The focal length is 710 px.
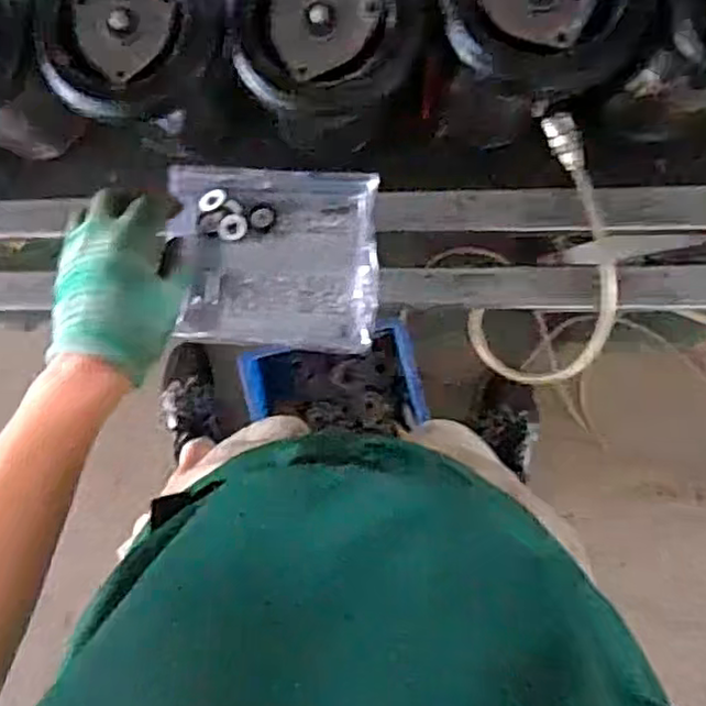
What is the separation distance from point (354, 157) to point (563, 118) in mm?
168

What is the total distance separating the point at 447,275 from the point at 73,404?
1.039ft

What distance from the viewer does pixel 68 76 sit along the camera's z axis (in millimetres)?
415

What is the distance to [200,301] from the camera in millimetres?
595

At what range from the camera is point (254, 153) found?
57.5 centimetres

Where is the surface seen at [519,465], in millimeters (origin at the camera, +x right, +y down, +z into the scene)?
(270, 179, 1330)

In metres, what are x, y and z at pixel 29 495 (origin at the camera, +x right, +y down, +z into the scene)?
(-0.196, 0.082, 0.414)

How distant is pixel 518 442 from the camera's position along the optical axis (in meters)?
1.33

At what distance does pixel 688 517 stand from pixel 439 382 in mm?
526

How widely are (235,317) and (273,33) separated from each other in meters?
0.24

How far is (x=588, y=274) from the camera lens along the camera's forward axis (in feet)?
1.99

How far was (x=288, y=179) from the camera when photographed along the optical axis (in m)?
0.59

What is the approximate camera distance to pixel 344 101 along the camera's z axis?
55.4cm

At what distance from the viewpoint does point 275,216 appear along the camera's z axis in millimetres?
590

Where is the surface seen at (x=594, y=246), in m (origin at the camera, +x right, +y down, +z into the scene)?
(0.185, -0.091, 0.598)

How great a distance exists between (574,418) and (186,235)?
0.97 metres

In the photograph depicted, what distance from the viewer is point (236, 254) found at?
0.59 m
